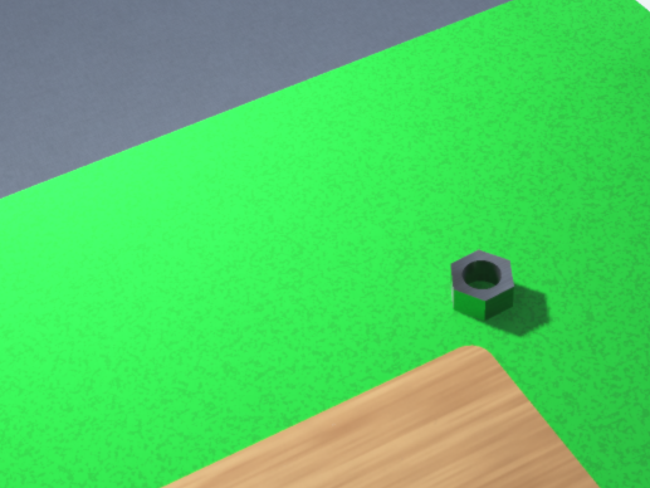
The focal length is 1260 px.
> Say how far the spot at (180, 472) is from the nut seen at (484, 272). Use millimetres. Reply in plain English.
Close to 199mm.
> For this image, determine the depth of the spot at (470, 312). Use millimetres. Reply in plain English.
Close to 681mm.
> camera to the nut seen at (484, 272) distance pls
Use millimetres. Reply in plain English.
694mm, roughly.
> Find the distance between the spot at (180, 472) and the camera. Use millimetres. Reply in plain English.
That's 628mm.
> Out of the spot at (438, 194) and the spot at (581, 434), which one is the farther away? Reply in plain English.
The spot at (438, 194) is further.
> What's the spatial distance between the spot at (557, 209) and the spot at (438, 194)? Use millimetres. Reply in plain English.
Straight line: 70mm.
